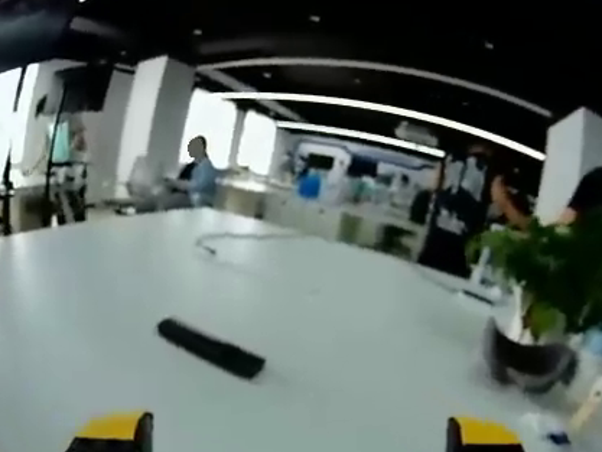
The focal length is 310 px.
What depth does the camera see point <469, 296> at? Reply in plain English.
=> About 0.82 m from the camera.
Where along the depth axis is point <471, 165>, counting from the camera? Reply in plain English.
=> Estimated at 1.79 m.
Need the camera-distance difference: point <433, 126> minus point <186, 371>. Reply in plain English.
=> Roughly 4.90 m.
